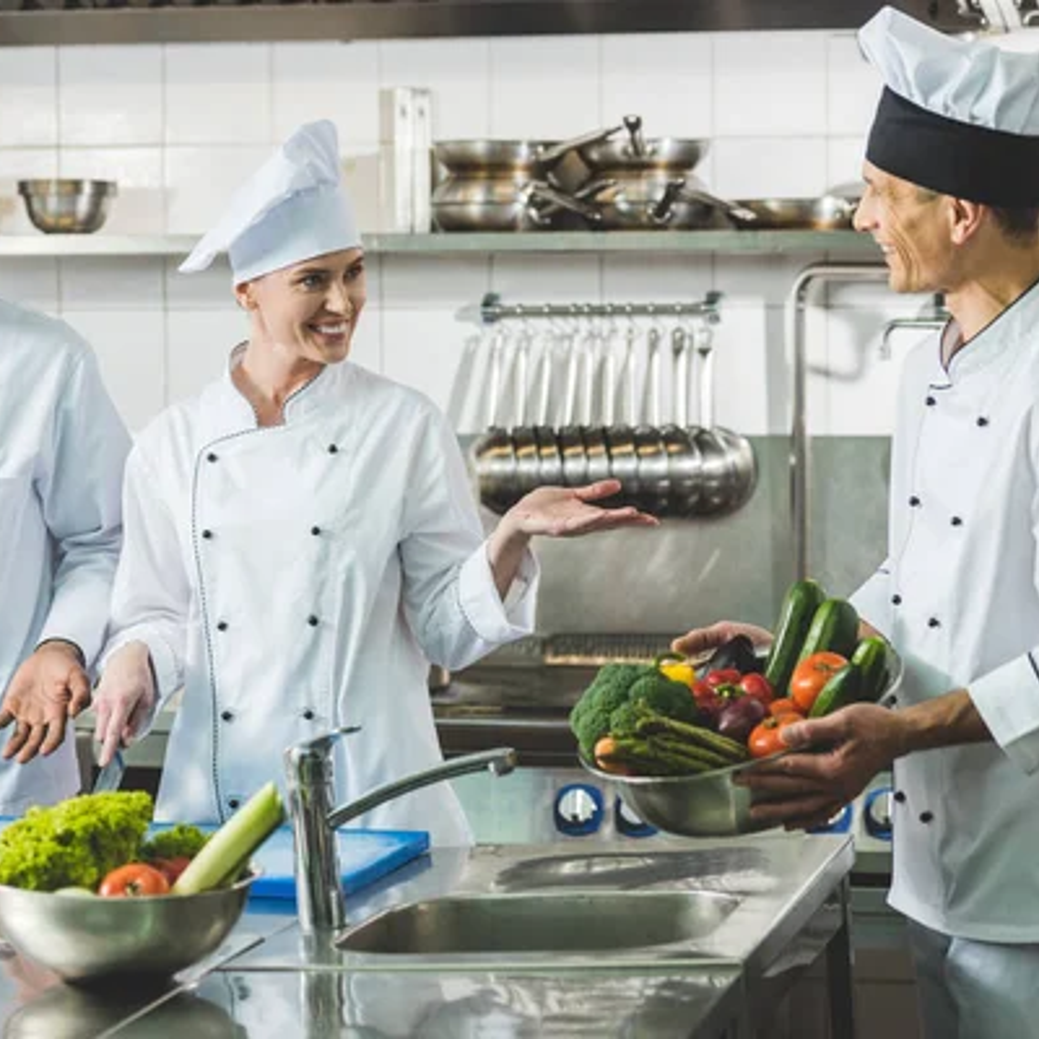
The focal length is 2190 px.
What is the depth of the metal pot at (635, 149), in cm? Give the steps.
Edges: (578, 151), (708, 149)
Physical span ≈ 29.1 cm
Span in the image = √((708 − 578)² + (151 − 149)²) = 130 px
Distance from the camera = focal length × physical span ÷ span in the image = 2190 × 29.1 ÷ 130 = 490.2 cm
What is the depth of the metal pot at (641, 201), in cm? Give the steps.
Edges: (577, 197), (715, 198)
Physical span ≈ 31.0 cm
Span in the image = √((715 − 577)² + (198 − 197)²) = 138 px
Distance from the camera = focal length × physical span ÷ span in the image = 2190 × 31.0 ÷ 138 = 492.0 cm
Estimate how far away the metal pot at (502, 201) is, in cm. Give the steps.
Edges: (431, 208), (585, 205)
Physical span ≈ 34.7 cm
Span in the image = √((585 − 431)² + (208 − 205)²) = 154 px
Distance from the camera = focal length × physical span ÷ span in the image = 2190 × 34.7 ÷ 154 = 493.5 cm
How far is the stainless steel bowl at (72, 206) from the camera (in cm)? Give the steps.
Edges: (17, 190), (116, 190)
Physical span ≈ 22.8 cm
Span in the image = 116 − 17 = 99 px
Distance from the camera = focal length × physical span ÷ span in the image = 2190 × 22.8 ÷ 99 = 504.4 cm
